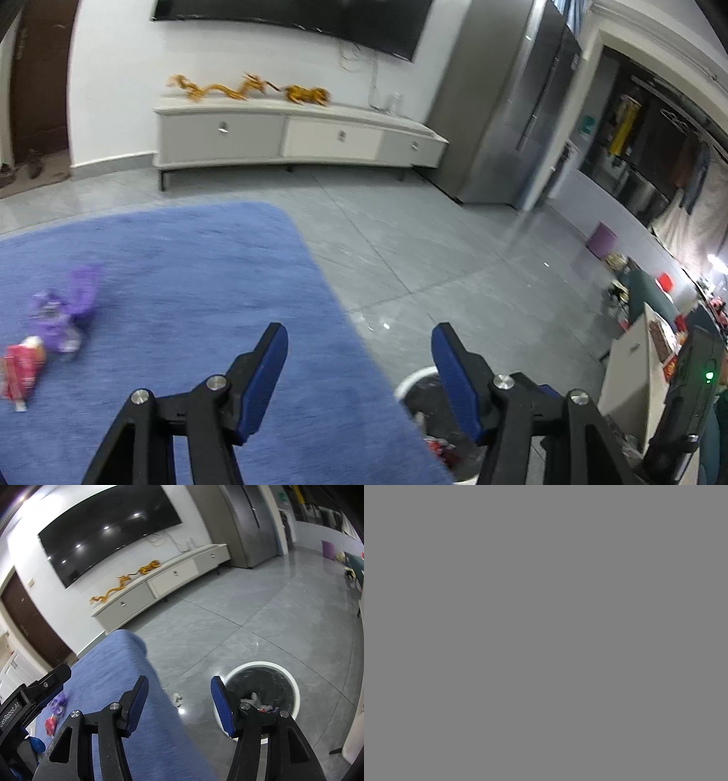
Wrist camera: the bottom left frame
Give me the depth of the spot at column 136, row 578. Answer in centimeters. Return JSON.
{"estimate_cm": 138.9}
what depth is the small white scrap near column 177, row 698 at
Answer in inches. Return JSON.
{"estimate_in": 27.9}
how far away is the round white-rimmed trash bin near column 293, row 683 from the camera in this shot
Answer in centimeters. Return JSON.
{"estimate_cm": 28.6}
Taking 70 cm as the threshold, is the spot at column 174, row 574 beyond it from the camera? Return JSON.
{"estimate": true}
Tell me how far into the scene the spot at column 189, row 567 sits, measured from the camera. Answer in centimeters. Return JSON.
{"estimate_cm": 142.1}
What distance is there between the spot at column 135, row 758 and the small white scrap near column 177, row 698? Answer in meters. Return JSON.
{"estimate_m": 0.588}
